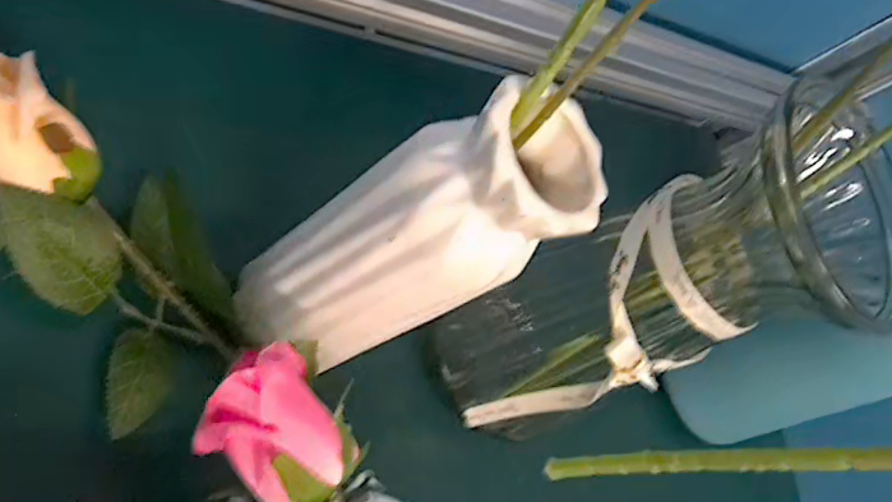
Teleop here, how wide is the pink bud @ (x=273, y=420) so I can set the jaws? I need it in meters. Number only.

0.038

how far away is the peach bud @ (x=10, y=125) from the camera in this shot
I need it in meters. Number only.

0.305

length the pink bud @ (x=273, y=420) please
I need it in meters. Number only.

0.053

